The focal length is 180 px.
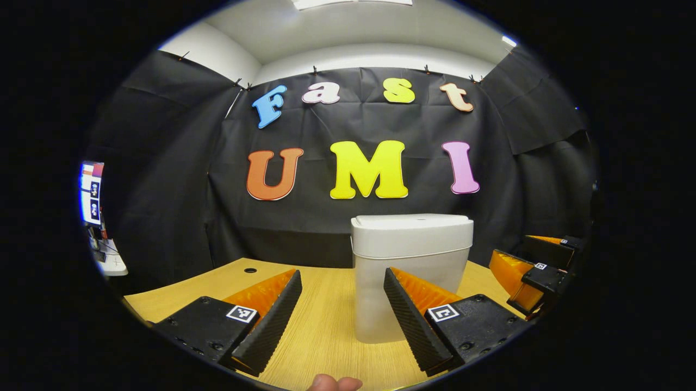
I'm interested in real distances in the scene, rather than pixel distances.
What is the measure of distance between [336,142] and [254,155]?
41.6 cm

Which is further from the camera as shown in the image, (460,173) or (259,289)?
(460,173)

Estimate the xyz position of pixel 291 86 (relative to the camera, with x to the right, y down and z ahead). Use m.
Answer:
(-0.343, -0.812, 0.834)

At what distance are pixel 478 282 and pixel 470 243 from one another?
38.7 cm

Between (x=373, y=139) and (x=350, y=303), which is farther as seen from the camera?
(x=373, y=139)

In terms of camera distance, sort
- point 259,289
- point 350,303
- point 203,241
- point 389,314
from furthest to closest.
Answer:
point 203,241
point 350,303
point 389,314
point 259,289

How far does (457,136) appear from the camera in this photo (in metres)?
0.684

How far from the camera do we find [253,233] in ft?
2.238

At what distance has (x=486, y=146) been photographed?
0.632 meters

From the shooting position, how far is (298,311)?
0.331m

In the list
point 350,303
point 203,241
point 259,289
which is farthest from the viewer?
point 203,241

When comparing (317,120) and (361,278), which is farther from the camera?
(317,120)

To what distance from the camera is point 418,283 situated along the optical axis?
4.42 inches

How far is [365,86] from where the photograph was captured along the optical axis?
2.584ft

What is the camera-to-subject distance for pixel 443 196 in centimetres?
66.9

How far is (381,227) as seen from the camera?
0.657 feet

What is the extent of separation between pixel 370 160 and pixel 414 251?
0.589 meters

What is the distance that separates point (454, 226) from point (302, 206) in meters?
0.599

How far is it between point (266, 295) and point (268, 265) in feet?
2.082

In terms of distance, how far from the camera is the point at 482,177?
0.643m

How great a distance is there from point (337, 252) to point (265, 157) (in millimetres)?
594

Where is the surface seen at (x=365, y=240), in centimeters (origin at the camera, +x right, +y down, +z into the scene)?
(2.4, 5.7, 20.5)

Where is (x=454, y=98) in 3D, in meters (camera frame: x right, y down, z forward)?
(0.635, -0.674, 0.697)
